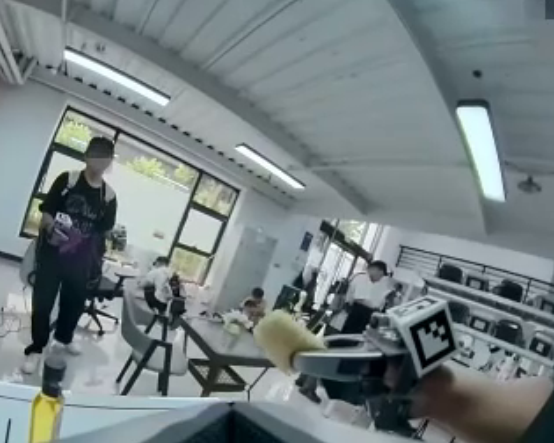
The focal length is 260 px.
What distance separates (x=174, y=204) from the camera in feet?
14.59

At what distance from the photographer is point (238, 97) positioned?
2846 mm

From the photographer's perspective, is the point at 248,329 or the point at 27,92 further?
the point at 27,92

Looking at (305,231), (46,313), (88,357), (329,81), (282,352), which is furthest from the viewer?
(305,231)

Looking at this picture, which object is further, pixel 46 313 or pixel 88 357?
pixel 88 357

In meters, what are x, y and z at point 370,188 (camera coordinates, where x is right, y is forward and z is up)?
(1.395, 4.052, 0.506)

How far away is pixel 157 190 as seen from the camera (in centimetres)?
426.9

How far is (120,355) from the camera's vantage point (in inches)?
75.82

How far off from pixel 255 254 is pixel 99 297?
3.09 m

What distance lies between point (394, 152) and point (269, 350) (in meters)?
3.04

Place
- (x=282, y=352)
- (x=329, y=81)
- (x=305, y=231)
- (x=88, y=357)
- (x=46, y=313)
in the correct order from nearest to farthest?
1. (x=282, y=352)
2. (x=46, y=313)
3. (x=88, y=357)
4. (x=329, y=81)
5. (x=305, y=231)

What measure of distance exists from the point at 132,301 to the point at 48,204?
799 millimetres

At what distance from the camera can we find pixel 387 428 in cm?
26.4

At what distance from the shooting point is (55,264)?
1.37 metres

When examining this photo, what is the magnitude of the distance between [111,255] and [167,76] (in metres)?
2.91

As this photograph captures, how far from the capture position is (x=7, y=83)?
2489mm

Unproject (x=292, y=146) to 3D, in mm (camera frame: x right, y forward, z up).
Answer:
(207, 3393, 936)

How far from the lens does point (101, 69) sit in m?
2.16

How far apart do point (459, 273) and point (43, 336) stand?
428.5cm

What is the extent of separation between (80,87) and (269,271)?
14.798 feet

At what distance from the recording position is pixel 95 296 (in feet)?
6.65

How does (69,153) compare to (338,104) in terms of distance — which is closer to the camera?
(338,104)

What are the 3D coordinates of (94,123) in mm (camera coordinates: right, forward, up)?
(-2785, 3595, 1680)
